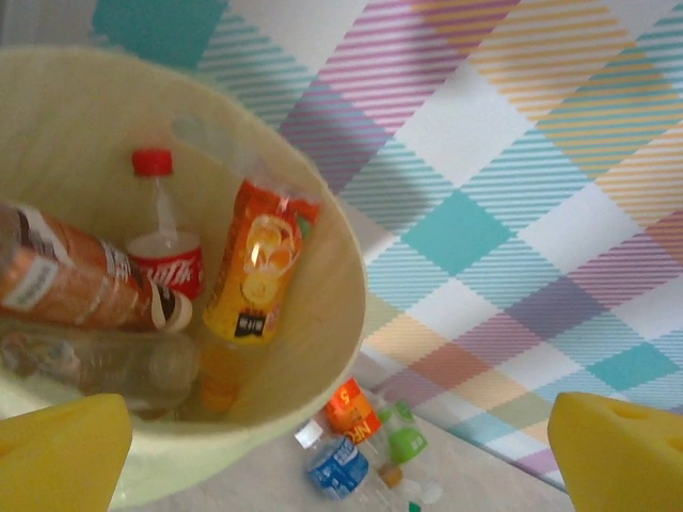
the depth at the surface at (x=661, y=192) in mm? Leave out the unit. 396
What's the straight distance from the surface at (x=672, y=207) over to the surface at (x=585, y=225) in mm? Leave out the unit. 77
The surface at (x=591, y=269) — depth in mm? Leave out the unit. 467
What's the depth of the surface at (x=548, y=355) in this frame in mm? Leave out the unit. 577
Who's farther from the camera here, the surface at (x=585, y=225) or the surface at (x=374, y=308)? surface at (x=374, y=308)
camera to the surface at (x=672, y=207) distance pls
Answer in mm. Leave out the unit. 404
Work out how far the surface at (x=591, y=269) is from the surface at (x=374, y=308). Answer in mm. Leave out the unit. 257
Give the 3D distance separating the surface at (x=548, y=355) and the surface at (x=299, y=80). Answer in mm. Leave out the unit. 486
